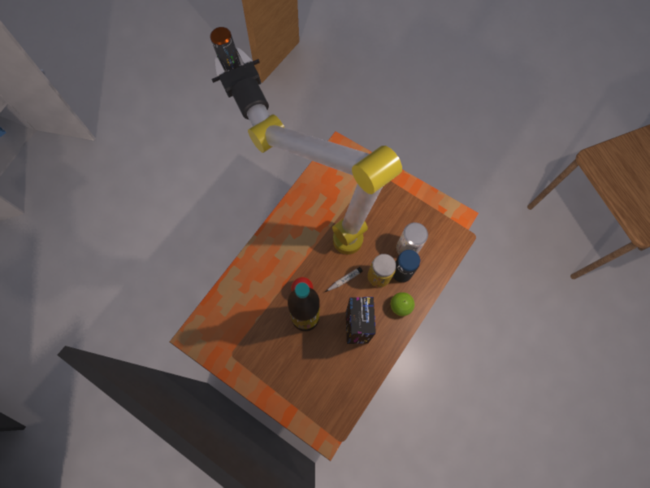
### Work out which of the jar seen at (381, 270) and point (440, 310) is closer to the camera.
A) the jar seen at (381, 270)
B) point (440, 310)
A

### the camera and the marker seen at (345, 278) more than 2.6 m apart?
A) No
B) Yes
A

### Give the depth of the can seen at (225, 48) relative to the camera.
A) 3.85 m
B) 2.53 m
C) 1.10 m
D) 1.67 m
C

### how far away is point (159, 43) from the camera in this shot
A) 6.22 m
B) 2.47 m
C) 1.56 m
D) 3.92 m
B

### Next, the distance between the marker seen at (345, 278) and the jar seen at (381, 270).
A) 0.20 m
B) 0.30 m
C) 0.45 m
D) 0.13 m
D

